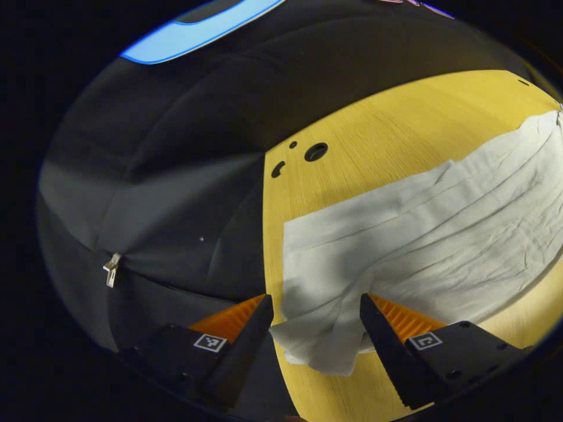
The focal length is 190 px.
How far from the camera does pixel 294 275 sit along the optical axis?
23.0cm

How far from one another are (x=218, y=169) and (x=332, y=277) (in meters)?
0.416

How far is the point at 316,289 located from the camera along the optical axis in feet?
0.649

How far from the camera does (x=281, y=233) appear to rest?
0.292 meters

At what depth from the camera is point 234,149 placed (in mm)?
464

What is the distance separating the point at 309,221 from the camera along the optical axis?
263 millimetres

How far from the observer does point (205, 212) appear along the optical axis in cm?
47.1

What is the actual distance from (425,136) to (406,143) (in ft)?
0.122

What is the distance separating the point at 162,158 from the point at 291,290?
46.8cm

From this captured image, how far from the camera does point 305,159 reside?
36.1cm

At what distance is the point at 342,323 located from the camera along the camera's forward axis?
0.495 ft

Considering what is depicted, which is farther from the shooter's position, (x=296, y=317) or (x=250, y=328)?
(x=296, y=317)

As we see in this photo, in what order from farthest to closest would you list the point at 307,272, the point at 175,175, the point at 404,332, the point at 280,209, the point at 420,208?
the point at 175,175 > the point at 280,209 > the point at 307,272 > the point at 420,208 > the point at 404,332

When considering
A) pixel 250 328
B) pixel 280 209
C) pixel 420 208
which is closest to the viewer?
pixel 250 328

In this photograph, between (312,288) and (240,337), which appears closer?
(240,337)

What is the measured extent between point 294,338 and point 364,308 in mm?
95

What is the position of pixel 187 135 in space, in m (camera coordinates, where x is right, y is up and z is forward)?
(-0.240, 0.207, 0.386)

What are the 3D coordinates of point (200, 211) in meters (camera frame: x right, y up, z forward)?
(-0.217, -0.002, 0.467)

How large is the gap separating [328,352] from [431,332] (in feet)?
0.413

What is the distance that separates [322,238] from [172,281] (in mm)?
463

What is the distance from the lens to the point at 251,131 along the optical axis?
0.425 metres

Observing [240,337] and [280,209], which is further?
[280,209]

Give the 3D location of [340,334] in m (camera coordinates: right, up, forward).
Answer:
(0.052, -0.141, 0.142)
